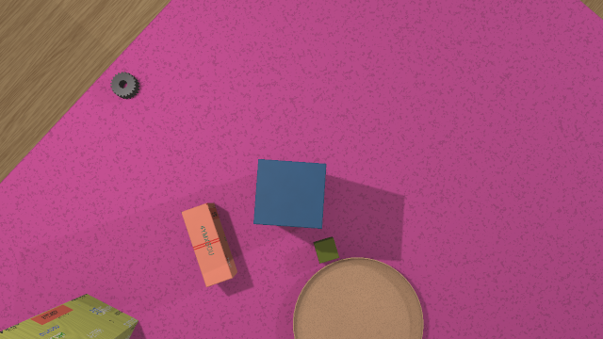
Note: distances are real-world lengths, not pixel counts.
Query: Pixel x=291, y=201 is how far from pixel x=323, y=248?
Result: approximately 150mm
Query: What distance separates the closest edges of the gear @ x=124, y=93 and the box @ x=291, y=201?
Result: approximately 207mm
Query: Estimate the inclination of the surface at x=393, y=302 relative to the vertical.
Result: approximately 90 degrees
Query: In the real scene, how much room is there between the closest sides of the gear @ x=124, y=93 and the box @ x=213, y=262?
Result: approximately 175mm
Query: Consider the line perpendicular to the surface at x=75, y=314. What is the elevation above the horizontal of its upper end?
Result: approximately 0 degrees
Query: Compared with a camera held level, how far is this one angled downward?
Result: approximately 86 degrees
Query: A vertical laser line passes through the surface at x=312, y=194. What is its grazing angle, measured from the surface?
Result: approximately 90 degrees
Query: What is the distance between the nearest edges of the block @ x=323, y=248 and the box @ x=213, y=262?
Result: approximately 109mm
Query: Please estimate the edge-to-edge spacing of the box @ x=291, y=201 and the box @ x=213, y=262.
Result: approximately 57mm
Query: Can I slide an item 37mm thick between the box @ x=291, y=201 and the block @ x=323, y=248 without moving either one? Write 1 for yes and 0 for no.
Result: 0
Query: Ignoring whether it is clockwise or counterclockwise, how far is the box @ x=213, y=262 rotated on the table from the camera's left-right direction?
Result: approximately 71 degrees
